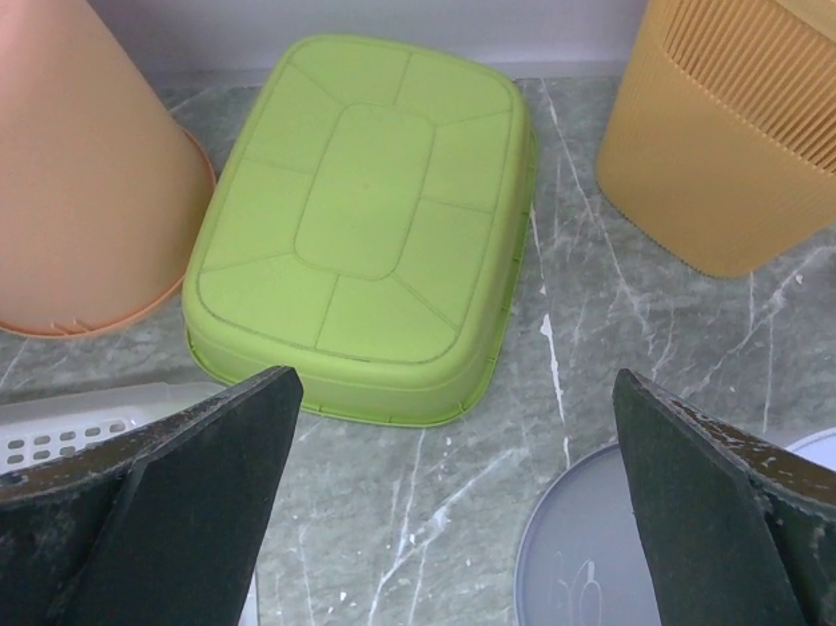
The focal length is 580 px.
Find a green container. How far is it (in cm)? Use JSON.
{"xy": [351, 278], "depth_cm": 45.3}
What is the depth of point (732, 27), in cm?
34.2
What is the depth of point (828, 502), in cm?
6.6
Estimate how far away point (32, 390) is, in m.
0.483
